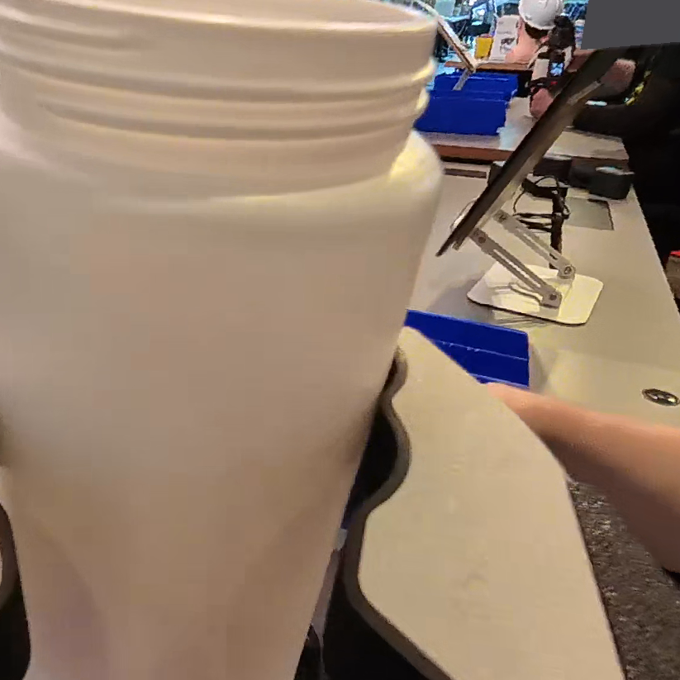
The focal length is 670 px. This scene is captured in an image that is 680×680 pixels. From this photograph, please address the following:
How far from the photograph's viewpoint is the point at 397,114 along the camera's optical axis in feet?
0.271

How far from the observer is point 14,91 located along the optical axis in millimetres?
74

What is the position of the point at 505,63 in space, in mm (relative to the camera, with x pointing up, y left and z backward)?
(1363, -740, -3634)

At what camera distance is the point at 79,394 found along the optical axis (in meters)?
0.086

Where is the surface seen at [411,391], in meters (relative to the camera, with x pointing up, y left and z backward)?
(-0.008, -0.009, -0.111)

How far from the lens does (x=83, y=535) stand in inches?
3.90

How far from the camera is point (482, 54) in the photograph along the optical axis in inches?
154.00

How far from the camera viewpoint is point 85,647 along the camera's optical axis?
11.2cm

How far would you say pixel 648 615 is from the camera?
80 millimetres

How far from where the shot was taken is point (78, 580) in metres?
0.105

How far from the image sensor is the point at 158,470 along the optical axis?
0.302 feet
